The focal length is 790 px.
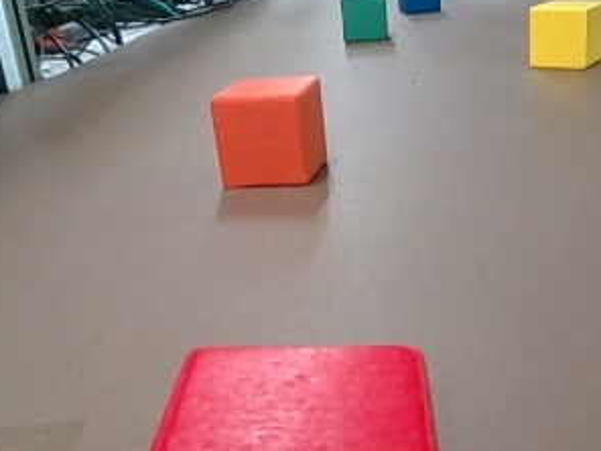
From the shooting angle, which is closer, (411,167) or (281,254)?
(281,254)

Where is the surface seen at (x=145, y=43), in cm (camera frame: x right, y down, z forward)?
(-20.0, -23.6, 105.0)

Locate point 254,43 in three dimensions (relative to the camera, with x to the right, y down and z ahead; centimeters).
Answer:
(-5.3, -21.7, 95.7)

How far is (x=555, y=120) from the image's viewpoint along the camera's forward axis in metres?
0.497

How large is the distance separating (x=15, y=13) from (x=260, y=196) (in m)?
0.415

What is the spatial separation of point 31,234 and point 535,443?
282 millimetres

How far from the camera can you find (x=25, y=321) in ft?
1.001

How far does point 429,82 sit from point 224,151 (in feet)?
0.901

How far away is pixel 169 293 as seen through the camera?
31.5cm

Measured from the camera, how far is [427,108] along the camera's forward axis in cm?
56.1

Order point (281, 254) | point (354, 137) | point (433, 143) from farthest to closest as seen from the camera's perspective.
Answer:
point (354, 137)
point (433, 143)
point (281, 254)

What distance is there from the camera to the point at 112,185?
46.0 cm

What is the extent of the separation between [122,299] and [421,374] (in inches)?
7.49

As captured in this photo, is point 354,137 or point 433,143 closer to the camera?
point 433,143

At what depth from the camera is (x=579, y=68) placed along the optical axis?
0.633 metres

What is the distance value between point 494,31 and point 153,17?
2.177 ft

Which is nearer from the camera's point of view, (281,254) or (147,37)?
(281,254)

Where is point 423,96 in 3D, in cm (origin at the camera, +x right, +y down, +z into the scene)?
(9.4, -9.8, 59.7)

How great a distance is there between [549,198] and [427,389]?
0.811 feet

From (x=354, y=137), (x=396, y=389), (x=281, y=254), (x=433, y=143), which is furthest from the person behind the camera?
(x=354, y=137)

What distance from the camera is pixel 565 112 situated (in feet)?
1.676

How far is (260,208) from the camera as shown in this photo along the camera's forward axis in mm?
398

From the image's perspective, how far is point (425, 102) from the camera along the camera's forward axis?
58.3 cm
